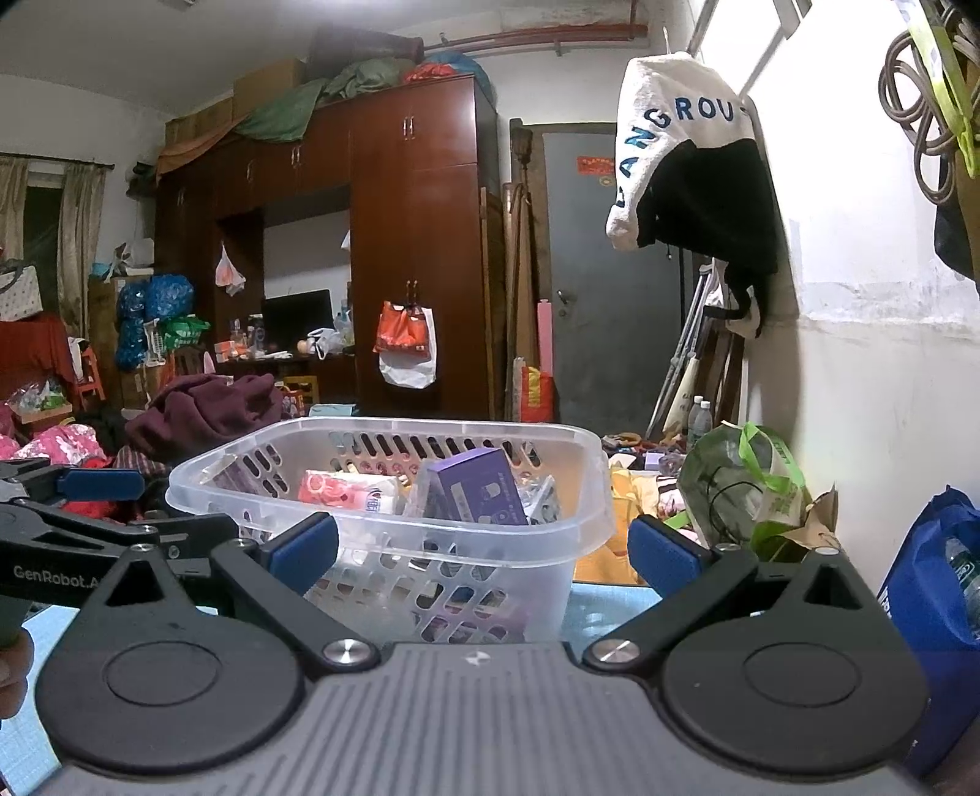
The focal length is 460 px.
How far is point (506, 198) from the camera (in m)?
2.577
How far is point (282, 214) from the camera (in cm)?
275.8
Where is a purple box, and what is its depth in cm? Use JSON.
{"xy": [478, 487], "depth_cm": 24.0}
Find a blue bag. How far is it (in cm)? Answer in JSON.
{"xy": [171, 294], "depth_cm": 253.0}
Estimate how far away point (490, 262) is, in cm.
236.0
